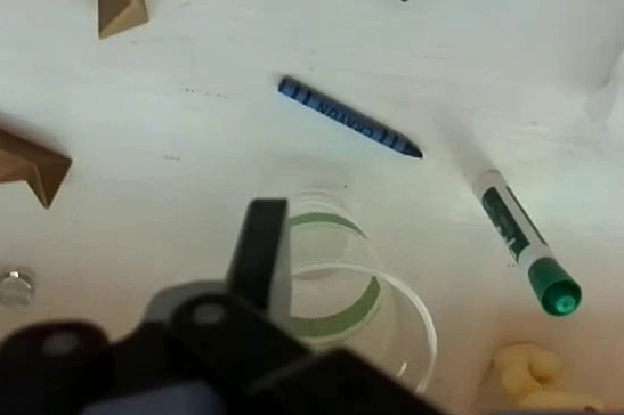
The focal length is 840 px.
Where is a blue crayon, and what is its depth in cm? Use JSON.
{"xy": [291, 87], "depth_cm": 41.7}
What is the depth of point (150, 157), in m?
0.43
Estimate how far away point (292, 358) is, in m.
0.10
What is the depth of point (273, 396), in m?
0.09
